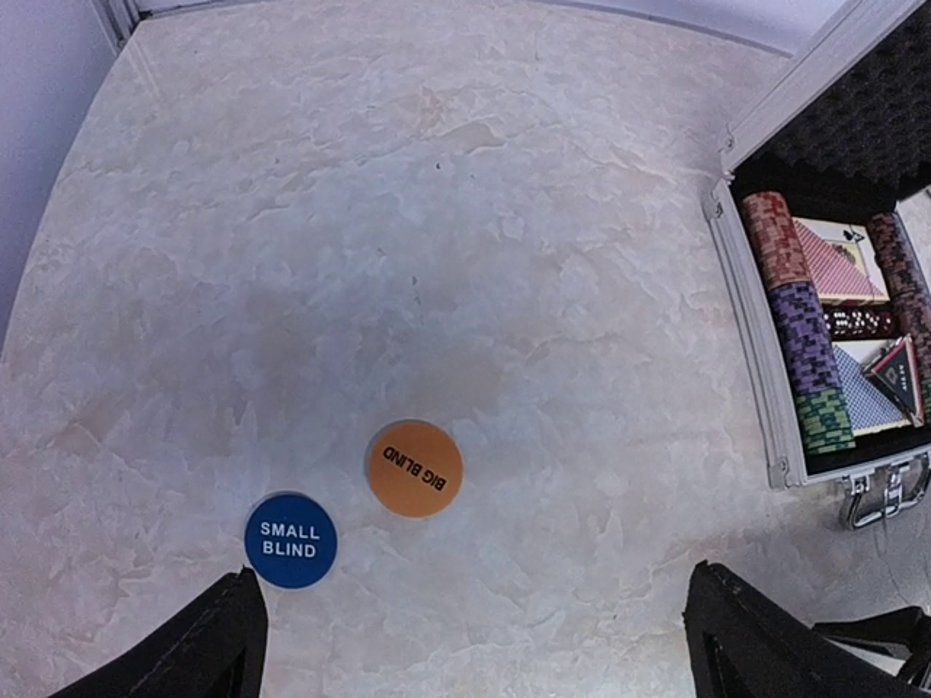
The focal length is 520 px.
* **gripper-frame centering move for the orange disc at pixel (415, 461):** 0.027m to the left, then 0.077m down.
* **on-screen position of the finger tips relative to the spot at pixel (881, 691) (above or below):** Above.
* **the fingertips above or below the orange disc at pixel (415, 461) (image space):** Below.
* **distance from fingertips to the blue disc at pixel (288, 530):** 0.176m.
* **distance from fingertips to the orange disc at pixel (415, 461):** 0.166m.
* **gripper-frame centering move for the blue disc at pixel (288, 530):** 0.091m to the left, then 0.100m down.
